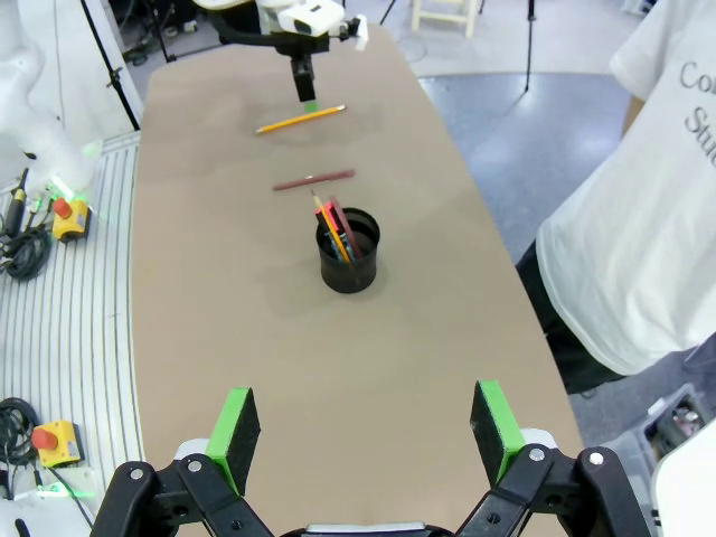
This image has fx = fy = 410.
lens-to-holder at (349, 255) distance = 550 mm
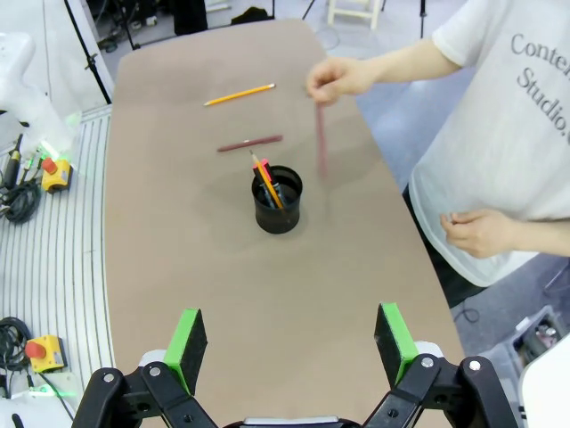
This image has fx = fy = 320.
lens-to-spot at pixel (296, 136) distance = 688 mm
